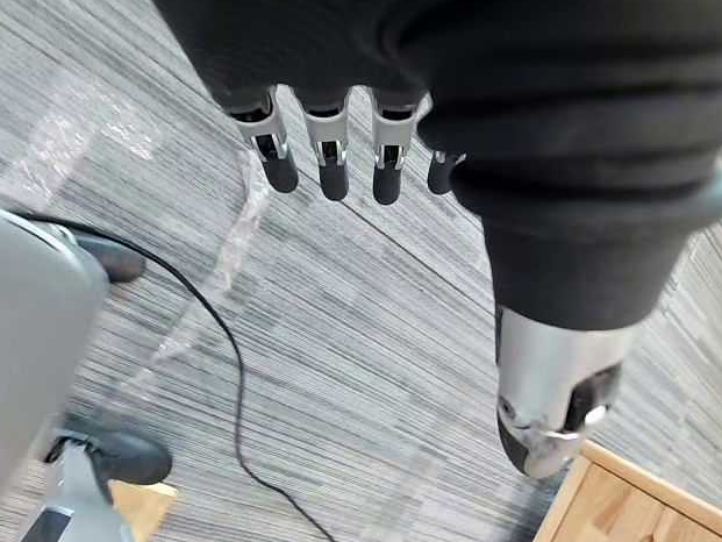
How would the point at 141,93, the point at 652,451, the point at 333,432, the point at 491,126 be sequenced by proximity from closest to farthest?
the point at 491,126, the point at 141,93, the point at 333,432, the point at 652,451

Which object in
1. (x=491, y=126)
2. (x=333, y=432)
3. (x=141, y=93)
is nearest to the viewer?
(x=491, y=126)

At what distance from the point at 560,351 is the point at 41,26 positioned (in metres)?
0.68

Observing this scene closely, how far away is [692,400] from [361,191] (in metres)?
1.34

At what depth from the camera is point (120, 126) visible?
49.9 centimetres

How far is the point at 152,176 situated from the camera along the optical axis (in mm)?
516

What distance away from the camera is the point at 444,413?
764 mm

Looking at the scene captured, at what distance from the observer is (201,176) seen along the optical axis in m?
0.54

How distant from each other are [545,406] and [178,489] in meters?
0.69

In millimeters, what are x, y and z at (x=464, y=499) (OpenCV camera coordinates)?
(244, 537, 801)

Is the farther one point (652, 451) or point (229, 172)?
point (652, 451)

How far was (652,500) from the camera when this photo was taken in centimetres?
65.2

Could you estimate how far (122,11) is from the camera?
495 mm

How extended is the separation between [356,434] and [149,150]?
600 millimetres

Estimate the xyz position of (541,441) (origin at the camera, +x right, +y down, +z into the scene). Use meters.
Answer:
(0.043, 0.041, 0.081)

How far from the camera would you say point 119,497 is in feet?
1.75

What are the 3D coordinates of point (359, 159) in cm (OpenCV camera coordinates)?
(-0.2, -20.4, 65.4)

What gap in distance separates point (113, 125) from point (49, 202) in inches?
5.20

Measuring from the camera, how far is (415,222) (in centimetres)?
70.5

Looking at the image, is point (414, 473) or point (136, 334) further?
point (414, 473)

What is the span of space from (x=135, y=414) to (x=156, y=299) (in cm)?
18.0

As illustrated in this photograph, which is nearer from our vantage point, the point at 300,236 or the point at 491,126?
the point at 491,126

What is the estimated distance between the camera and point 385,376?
703 millimetres
